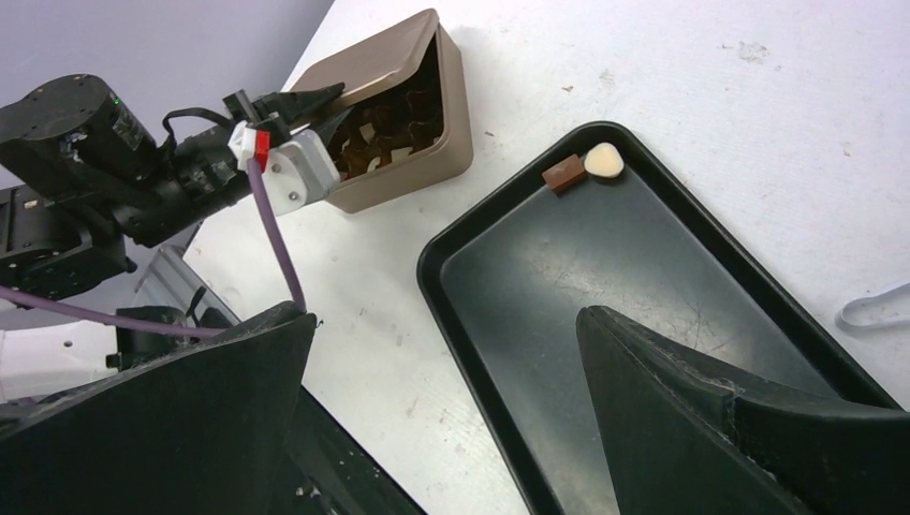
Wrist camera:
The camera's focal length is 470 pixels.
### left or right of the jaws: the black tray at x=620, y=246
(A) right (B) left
A

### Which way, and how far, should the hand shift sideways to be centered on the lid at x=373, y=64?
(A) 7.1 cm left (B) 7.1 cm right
A

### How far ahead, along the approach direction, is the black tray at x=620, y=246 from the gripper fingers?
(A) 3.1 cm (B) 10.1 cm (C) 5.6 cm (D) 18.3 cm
D

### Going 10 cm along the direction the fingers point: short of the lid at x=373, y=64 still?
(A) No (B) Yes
B

